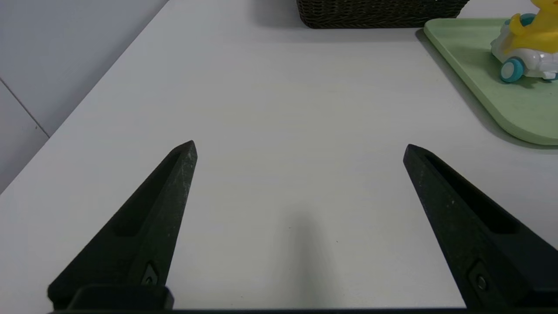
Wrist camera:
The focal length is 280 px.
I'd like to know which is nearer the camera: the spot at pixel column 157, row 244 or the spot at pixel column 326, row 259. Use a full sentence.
The spot at pixel column 157, row 244 and the spot at pixel column 326, row 259 differ in depth, and the closer of them is the spot at pixel column 157, row 244.
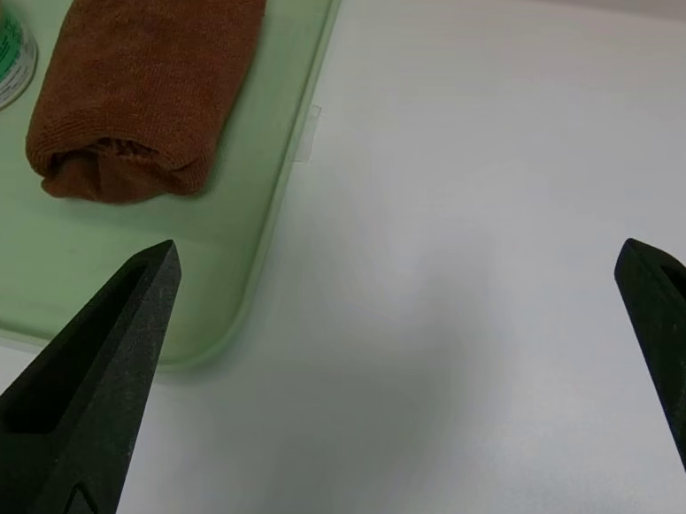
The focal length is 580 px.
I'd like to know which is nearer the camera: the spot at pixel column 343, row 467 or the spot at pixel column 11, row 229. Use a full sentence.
The spot at pixel column 343, row 467 and the spot at pixel column 11, row 229 differ in depth, and the closer of them is the spot at pixel column 343, row 467.
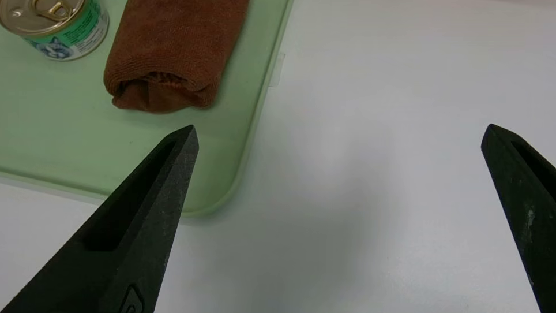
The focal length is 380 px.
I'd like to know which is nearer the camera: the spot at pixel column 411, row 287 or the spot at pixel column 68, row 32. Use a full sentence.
The spot at pixel column 411, row 287 and the spot at pixel column 68, row 32 differ in depth, and the closer of them is the spot at pixel column 411, row 287.
